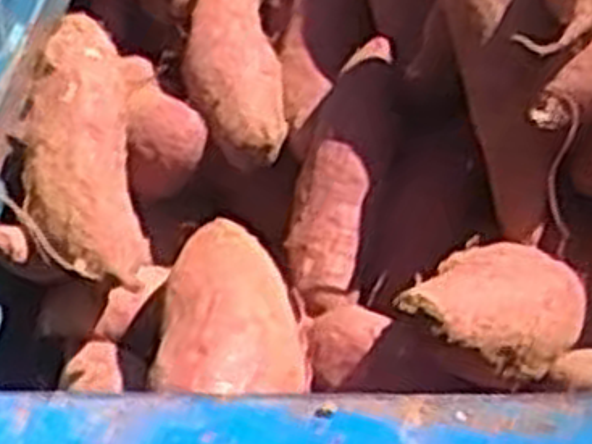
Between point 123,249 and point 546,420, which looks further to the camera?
point 123,249

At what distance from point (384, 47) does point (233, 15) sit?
0.09 m

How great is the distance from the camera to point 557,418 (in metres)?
0.43

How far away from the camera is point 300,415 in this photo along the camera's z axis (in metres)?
0.45

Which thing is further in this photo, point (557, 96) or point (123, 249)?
point (123, 249)

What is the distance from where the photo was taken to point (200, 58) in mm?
643

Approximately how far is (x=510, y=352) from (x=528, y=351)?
0.042ft

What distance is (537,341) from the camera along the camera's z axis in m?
0.52

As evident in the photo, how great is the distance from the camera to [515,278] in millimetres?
522

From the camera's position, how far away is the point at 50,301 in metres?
0.65

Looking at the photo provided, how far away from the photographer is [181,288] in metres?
0.58

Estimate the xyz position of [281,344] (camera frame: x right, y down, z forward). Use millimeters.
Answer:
(-7, 57, 568)

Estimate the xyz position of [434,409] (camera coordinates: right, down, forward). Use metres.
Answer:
(0.050, 0.068, 0.445)

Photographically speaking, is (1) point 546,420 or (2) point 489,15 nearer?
(1) point 546,420

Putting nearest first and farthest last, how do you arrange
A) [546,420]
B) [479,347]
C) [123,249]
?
[546,420]
[479,347]
[123,249]

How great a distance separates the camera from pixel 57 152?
2.035 feet

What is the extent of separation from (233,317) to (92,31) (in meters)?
0.20

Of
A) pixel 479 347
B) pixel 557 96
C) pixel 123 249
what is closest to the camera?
pixel 479 347

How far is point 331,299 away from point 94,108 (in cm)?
15.4

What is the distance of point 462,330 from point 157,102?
25.0 centimetres

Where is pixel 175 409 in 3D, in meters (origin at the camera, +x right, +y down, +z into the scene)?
(-0.046, 0.071, 0.469)

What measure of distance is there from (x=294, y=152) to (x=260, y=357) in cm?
14.2

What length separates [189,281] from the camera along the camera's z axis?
57.8 centimetres
